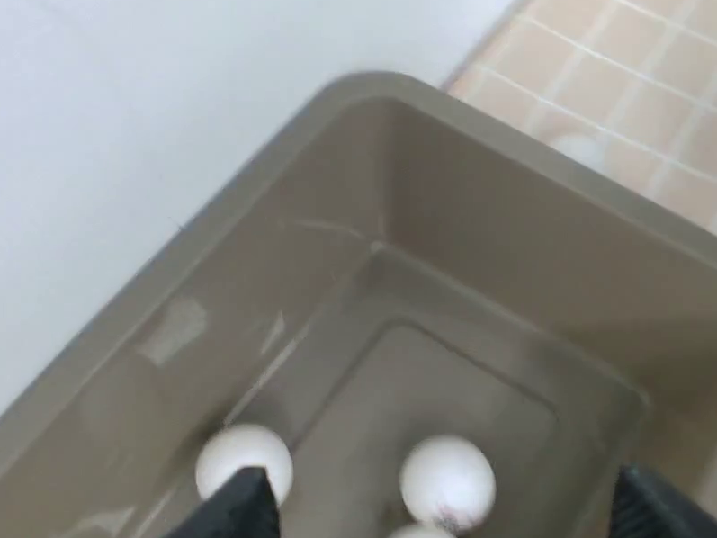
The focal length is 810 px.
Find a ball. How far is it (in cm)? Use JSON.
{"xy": [246, 446], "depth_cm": 33.6}
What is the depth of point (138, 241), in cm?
29.9
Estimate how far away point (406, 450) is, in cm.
37.3
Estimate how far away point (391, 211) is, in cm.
40.7
